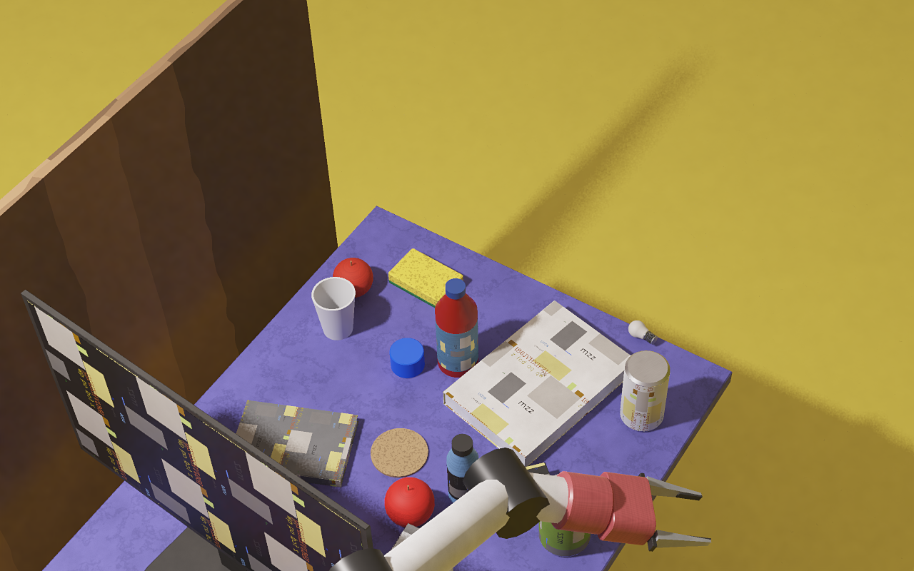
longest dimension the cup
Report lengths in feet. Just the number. 0.3
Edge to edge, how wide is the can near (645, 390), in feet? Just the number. 0.2
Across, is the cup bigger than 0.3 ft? no
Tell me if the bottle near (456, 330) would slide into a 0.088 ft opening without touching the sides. no
